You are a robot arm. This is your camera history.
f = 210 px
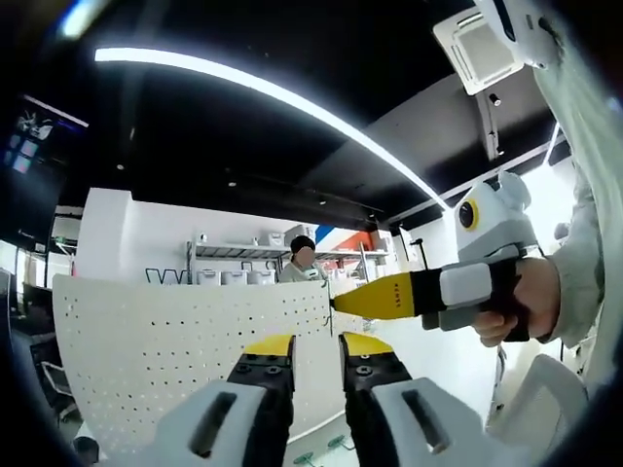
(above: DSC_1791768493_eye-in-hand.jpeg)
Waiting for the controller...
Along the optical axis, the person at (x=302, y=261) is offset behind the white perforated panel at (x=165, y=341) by 5.2 feet.
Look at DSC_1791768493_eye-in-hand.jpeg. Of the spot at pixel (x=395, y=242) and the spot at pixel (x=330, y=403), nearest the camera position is the spot at pixel (x=330, y=403).
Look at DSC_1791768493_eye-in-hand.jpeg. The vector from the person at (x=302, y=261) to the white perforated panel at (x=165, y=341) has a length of 5.2 feet.
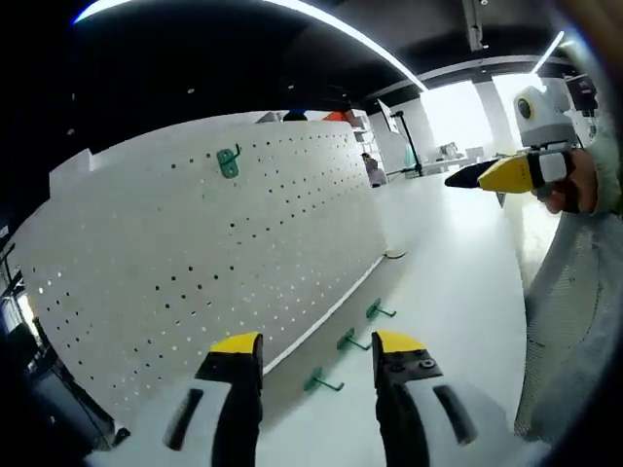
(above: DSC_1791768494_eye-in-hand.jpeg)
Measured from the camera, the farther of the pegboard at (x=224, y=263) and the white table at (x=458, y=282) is the white table.
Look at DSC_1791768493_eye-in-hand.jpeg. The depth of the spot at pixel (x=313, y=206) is 12.0 feet.
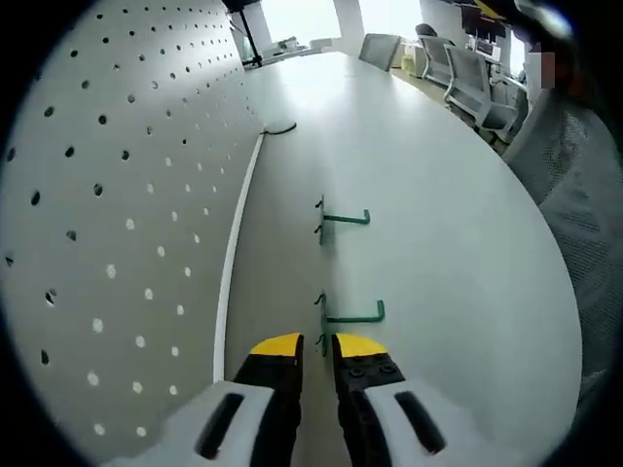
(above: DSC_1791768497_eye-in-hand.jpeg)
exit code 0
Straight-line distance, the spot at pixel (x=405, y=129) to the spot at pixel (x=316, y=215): 0.7 feet.
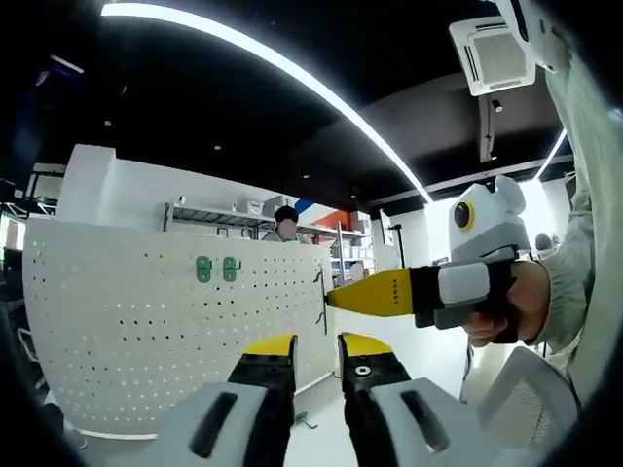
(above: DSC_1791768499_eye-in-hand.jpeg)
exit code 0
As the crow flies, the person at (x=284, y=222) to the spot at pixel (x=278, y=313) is 4.8 feet.
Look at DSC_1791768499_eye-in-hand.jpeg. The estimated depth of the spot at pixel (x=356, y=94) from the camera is 6.5 feet.
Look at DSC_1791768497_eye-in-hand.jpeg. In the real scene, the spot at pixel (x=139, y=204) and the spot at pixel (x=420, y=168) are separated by 0.8 feet, point to point.
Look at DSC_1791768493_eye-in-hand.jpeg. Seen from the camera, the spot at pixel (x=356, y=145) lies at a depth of 8.8 feet.
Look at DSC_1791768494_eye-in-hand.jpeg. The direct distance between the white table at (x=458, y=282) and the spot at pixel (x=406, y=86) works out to 19.1 feet.
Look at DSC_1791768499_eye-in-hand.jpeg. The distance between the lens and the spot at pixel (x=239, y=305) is 1.1 feet.
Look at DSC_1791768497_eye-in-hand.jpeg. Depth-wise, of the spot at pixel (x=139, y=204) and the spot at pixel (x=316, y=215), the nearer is the spot at pixel (x=139, y=204).
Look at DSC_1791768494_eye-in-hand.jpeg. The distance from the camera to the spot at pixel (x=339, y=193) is 1.4 feet.
